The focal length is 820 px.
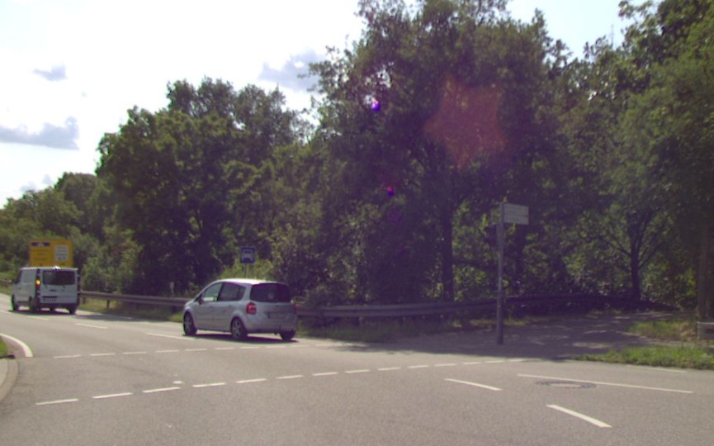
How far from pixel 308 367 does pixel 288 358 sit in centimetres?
208

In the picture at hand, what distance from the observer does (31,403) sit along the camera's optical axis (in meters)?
10.2

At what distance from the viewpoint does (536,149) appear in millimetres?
26572

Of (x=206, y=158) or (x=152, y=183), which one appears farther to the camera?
(x=206, y=158)

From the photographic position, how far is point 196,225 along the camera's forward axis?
4084cm

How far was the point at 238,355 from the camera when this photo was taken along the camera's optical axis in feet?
55.5

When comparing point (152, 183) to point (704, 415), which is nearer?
point (704, 415)

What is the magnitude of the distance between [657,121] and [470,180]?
7840 mm

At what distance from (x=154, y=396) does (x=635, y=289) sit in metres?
29.5

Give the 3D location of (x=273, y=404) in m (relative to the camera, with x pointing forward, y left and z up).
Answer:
(9.77, 0.98, -2.10)

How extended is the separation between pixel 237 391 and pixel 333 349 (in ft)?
27.5

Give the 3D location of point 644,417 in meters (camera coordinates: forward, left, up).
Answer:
(8.64, -3.10, -2.03)

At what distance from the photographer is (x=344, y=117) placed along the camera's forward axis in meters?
24.9

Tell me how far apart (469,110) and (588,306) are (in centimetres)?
1165

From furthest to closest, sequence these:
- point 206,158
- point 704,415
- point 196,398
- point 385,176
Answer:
point 206,158, point 385,176, point 196,398, point 704,415

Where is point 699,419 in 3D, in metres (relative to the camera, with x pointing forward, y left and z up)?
(8.43, -3.62, -2.01)

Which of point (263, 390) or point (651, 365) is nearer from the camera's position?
point (263, 390)

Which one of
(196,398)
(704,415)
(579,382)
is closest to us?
(704,415)

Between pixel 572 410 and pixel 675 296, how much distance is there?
1481 inches

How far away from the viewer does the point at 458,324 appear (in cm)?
2465

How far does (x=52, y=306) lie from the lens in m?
34.4

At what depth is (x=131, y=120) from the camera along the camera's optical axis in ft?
127

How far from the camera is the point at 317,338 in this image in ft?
68.4
